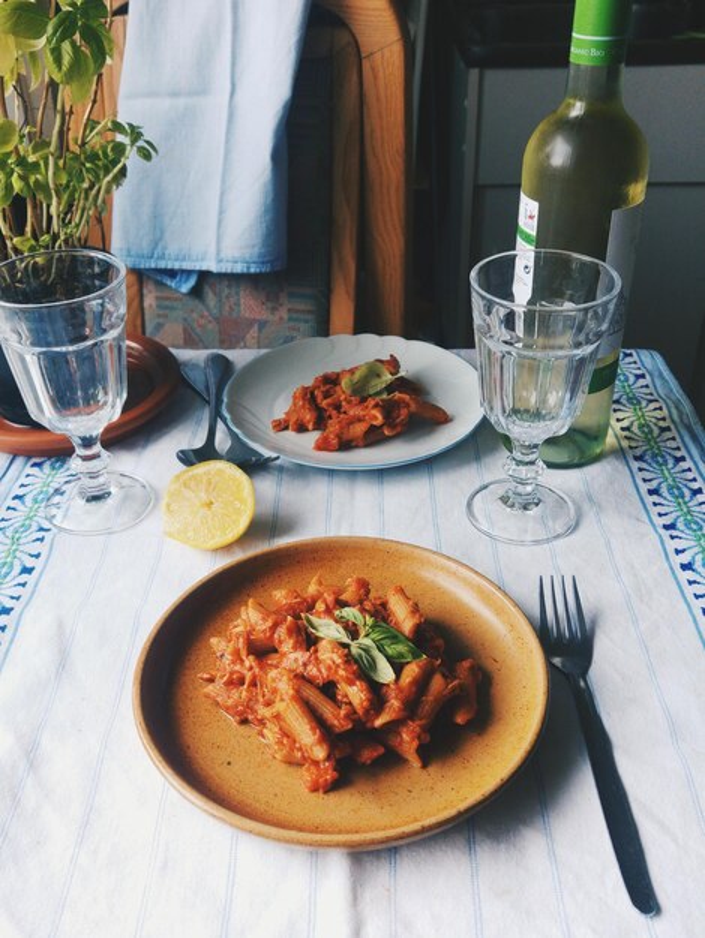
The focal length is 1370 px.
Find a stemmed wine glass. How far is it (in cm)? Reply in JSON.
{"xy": [536, 375], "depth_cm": 83.8}
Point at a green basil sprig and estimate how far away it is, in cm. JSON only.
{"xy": [368, 642], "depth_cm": 69.3}
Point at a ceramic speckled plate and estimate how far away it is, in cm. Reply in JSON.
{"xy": [362, 790], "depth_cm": 66.9}
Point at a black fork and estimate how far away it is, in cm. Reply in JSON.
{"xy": [599, 745], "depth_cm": 69.8}
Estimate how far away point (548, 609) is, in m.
0.79
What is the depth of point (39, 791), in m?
0.69
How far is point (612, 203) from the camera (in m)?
0.86
